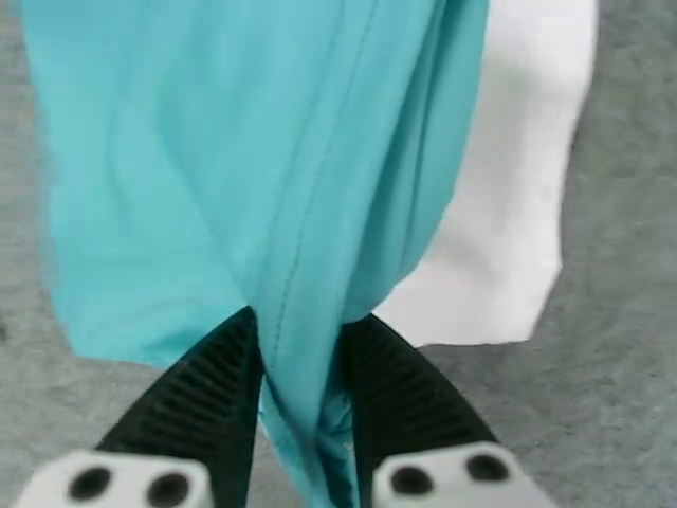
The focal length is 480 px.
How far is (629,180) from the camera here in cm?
21.3

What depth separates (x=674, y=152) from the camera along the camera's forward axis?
21.1 cm

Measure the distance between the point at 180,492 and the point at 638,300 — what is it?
0.762 ft

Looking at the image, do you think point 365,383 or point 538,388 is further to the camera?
point 538,388

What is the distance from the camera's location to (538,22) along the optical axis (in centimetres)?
19.2

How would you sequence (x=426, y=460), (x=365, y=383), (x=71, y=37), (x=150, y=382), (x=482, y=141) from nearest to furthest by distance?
1. (x=426, y=460)
2. (x=365, y=383)
3. (x=71, y=37)
4. (x=482, y=141)
5. (x=150, y=382)

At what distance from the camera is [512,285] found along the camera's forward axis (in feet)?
0.73

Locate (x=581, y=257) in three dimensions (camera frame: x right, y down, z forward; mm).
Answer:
(115, 4, 223)

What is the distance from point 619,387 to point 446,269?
0.12 m

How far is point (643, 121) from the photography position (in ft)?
0.68

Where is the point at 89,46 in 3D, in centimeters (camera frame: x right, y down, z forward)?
(-8.7, -7.3, 17.2)

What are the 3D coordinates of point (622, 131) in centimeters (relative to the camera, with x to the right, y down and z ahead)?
(12.5, -5.0, 20.7)

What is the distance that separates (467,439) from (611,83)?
0.18 meters

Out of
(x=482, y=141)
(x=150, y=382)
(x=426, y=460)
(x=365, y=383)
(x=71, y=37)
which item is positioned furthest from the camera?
(x=150, y=382)

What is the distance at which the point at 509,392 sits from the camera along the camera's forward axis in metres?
0.24

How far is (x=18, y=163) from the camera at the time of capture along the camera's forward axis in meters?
0.20

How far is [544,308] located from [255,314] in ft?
0.52

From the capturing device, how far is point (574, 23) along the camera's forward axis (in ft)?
0.63

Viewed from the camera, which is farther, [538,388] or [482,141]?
[538,388]

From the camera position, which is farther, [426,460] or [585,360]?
[585,360]

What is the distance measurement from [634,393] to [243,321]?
0.735 ft

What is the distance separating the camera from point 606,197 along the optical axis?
215 millimetres

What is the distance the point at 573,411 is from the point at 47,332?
25.9 cm
